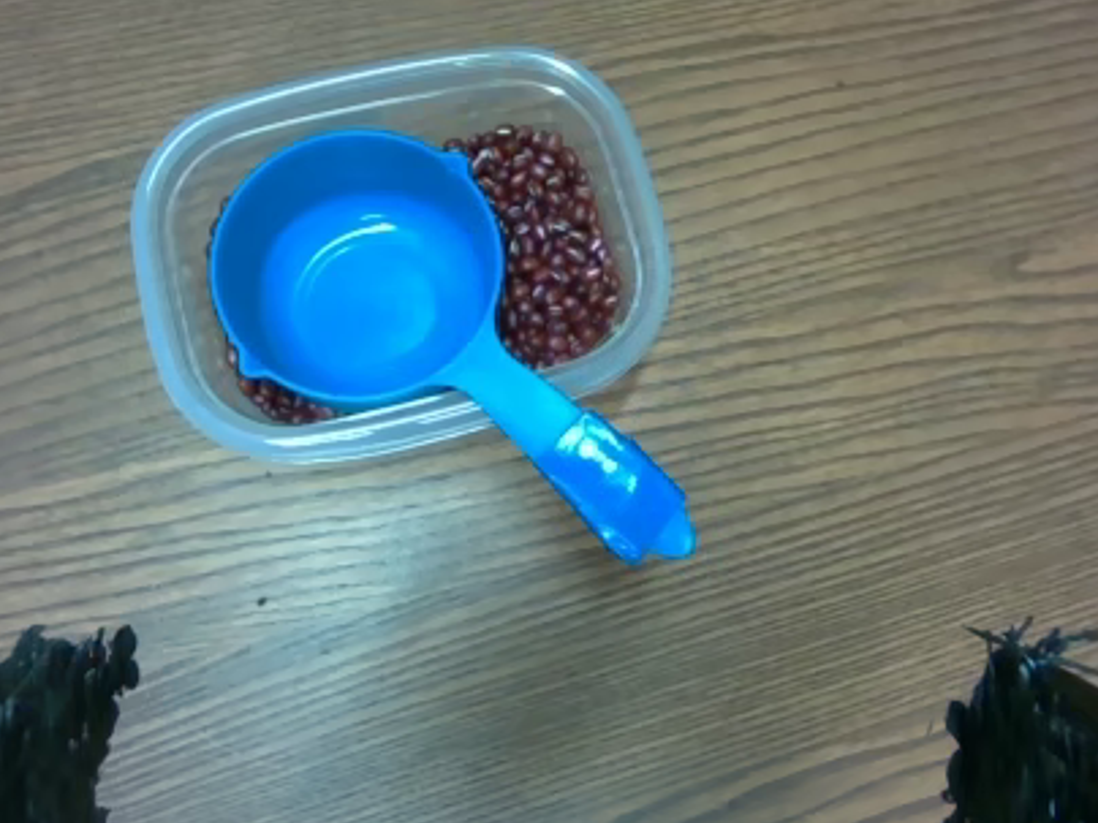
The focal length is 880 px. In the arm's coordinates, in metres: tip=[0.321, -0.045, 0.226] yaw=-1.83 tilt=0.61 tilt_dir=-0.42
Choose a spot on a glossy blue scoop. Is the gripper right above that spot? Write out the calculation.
Glossy blue scoop: pixel (351, 267)
Going straight down, the gripper lands at: (476, 576)
Offset right in the picture ≈ -0.047 m
Offset up in the picture ≈ 0.106 m
Picture right, in the arm's axes = (cos(yaw), sin(yaw)) = (cos(-1.83), sin(-1.83)) = (-0.256, -0.967)
Picture up, in the arm's axes = (-sin(yaw), cos(yaw)) = (0.967, -0.256)
Move = offset right × picture right + offset up × picture up = -0.047 × (-0.256, -0.967) + 0.106 × (0.967, -0.256) = (0.115, 0.018) m
New position = tip + move = (0.321, -0.045) + (0.115, 0.018) = (0.436, -0.027) m
Distance to move = √(0.115² + 0.018²) = 0.116 m
Lined up (within 0.02 m)? 0.116 ≥ 0.02, so no
